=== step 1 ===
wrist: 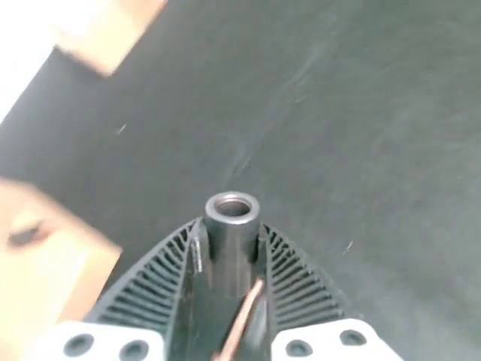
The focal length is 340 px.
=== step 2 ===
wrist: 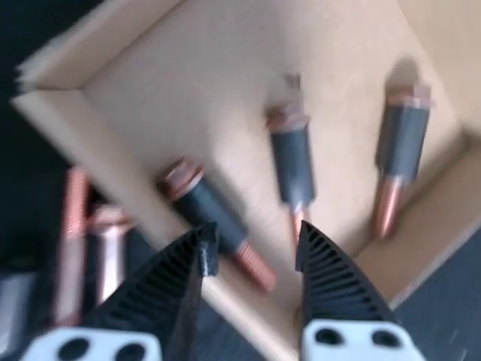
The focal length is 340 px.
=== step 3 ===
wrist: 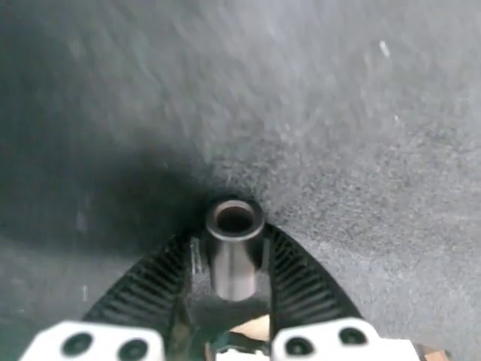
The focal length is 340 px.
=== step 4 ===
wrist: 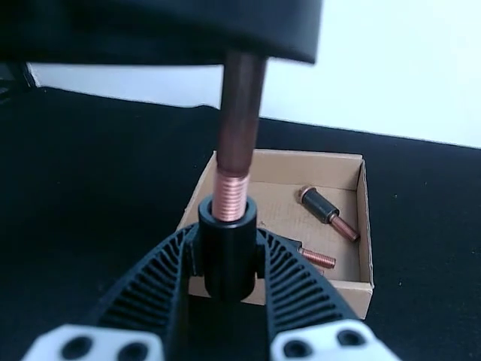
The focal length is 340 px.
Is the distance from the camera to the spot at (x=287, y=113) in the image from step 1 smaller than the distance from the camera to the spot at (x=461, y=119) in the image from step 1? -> no
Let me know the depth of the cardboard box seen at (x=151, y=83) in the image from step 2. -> 153 mm
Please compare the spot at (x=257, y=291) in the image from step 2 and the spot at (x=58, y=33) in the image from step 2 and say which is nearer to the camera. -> the spot at (x=58, y=33) in the image from step 2
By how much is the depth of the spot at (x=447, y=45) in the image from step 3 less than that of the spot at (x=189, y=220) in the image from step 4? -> 210 mm
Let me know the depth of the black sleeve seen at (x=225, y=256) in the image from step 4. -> 113 mm
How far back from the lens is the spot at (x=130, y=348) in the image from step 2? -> 72 mm
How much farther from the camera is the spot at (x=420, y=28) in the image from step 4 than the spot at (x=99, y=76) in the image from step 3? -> 241 mm
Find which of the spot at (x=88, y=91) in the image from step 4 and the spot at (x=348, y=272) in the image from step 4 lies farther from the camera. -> the spot at (x=88, y=91) in the image from step 4
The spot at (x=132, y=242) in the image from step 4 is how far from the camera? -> 336 mm
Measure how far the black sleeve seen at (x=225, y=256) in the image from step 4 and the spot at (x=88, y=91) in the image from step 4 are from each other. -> 554 mm
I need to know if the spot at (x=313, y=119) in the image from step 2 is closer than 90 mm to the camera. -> no
